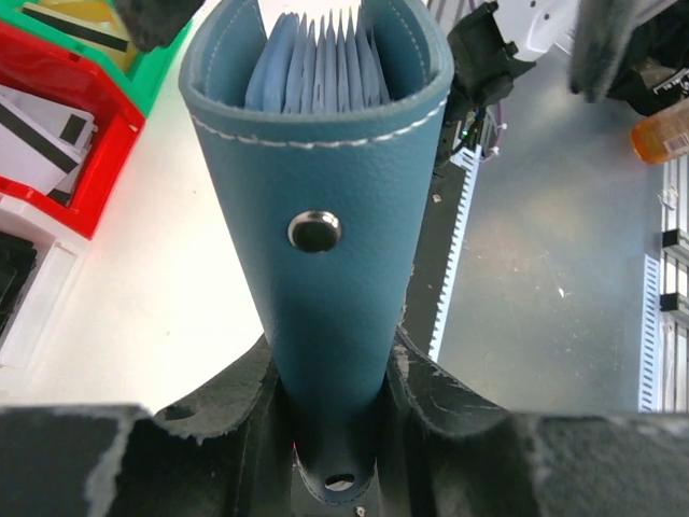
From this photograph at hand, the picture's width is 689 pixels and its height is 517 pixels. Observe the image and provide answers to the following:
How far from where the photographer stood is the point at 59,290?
0.344m

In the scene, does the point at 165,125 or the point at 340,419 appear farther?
the point at 165,125

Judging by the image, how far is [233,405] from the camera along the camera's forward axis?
77 mm

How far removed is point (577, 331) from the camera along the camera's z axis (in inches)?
24.53

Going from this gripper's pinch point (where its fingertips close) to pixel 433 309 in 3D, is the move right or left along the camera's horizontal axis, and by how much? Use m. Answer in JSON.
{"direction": "right", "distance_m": 0.103}

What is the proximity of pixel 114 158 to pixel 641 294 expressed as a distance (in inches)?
28.68

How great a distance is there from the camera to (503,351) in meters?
0.558

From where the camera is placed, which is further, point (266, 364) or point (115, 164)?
point (115, 164)

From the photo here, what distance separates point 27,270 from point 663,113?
87.6cm

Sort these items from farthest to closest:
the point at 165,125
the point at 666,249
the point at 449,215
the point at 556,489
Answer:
the point at 666,249, the point at 449,215, the point at 165,125, the point at 556,489

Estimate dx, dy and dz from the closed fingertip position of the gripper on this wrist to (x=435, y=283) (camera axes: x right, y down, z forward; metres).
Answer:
(0.107, 0.010, 0.387)

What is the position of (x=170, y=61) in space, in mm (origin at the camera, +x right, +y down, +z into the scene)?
(-163, -184, 433)

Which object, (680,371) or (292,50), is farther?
(680,371)

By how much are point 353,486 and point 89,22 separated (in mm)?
477

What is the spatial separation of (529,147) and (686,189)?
38.1 centimetres

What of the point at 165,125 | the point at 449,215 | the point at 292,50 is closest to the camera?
the point at 292,50

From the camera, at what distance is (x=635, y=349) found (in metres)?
0.666

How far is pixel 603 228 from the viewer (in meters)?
0.698

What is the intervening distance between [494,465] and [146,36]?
103mm

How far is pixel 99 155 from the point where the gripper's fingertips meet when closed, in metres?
0.308

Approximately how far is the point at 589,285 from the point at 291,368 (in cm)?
66.9

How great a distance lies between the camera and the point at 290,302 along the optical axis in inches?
2.82

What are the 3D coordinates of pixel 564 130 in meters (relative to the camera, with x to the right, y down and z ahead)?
(0.338, -0.196, 0.715)

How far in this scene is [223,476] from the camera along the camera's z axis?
5.1 cm

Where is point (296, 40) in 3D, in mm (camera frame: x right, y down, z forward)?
(-7, -30, 64)

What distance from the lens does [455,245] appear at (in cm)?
56.3

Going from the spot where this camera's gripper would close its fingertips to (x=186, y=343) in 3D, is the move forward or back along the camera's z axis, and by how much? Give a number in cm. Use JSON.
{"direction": "forward", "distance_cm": 25.8}
